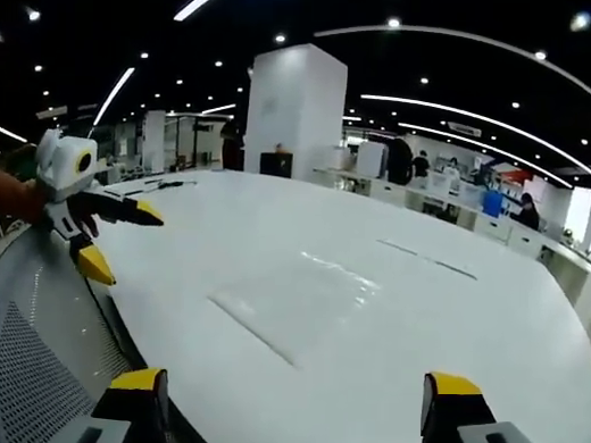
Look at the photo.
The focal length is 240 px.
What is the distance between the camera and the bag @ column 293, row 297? 0.34 m.
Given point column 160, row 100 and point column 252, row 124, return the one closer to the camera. Point column 252, row 124.
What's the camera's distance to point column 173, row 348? 0.21 m.
